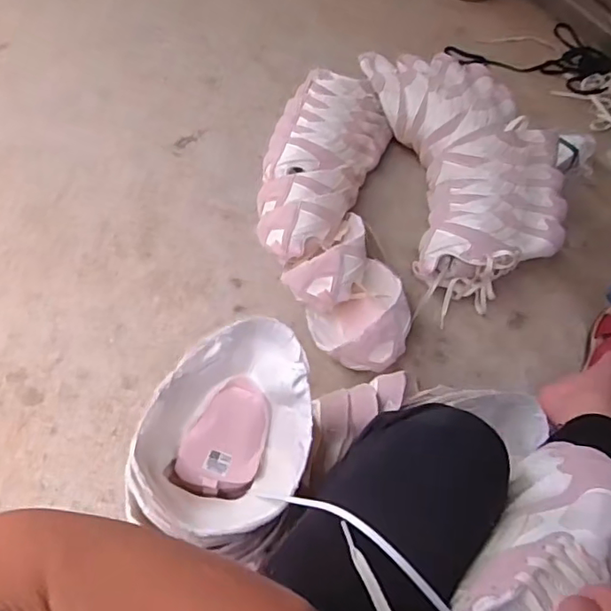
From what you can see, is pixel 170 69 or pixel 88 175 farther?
pixel 170 69

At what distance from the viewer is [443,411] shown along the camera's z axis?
51.9 centimetres

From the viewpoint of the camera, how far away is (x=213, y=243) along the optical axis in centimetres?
102.0

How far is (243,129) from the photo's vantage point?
118.4cm

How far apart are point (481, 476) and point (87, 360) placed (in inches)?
26.58

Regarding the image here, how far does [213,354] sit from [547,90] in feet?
3.42

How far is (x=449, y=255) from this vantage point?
916mm

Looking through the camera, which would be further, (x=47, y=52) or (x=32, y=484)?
(x=47, y=52)

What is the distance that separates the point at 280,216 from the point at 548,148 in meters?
0.48

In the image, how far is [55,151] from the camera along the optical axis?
3.736 ft

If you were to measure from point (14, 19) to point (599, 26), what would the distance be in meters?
1.30

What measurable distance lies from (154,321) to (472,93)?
2.216ft

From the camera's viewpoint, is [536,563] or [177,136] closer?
[536,563]

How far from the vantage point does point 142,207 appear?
1065mm

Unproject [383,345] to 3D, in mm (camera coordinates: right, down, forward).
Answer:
(113, 58, 844)

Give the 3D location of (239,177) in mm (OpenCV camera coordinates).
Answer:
(-128, -250, 1138)

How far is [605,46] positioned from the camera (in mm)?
1220

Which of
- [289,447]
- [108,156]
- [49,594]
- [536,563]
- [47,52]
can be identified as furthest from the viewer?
[47,52]

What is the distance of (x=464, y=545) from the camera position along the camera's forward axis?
459 mm

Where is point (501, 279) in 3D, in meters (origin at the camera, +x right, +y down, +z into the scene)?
(0.330, -0.043, 0.978)

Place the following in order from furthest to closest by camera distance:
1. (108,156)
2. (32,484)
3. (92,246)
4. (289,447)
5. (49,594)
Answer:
(108,156)
(92,246)
(32,484)
(289,447)
(49,594)

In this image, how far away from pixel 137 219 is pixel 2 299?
260mm

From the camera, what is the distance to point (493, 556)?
17.50 inches
